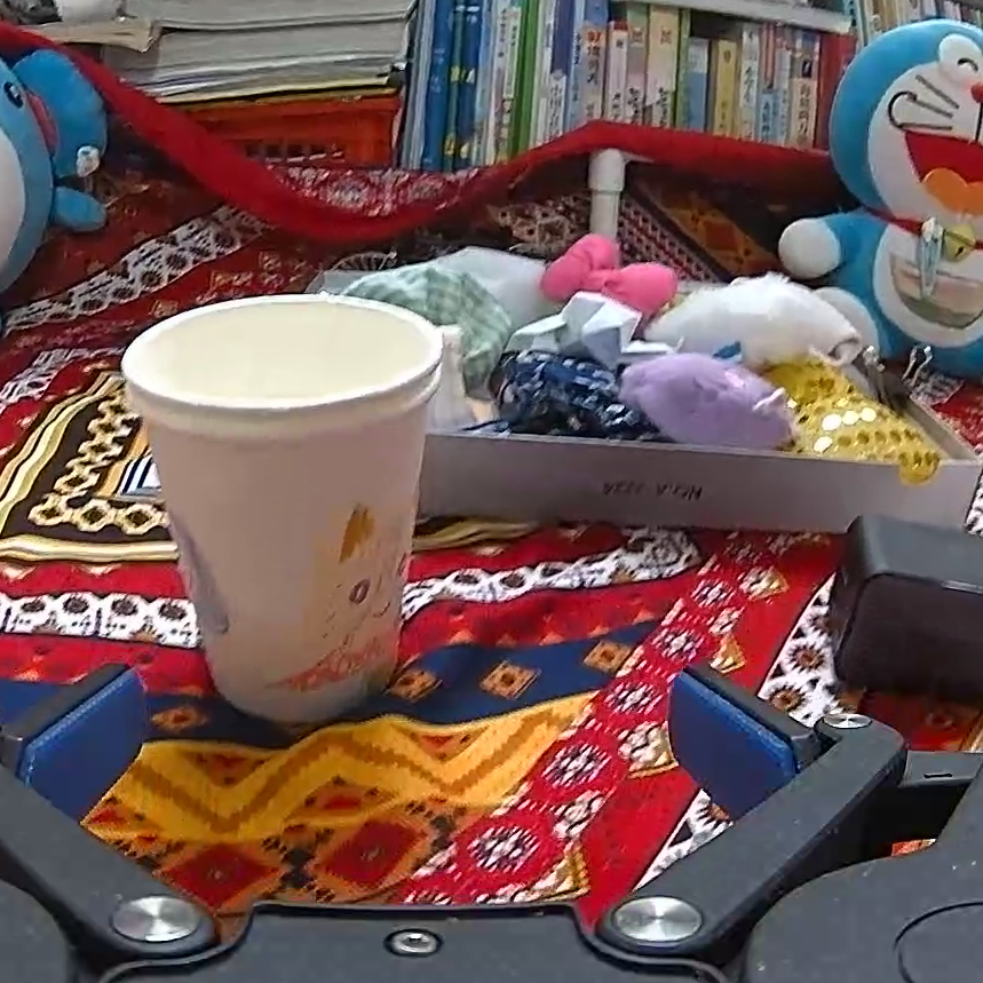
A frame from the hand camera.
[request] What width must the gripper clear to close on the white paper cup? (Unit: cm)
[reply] around 6.0cm
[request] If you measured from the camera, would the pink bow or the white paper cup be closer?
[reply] the white paper cup
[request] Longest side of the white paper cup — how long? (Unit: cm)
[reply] around 11.2cm
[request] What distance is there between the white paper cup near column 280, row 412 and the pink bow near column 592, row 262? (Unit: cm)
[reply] around 29.4cm
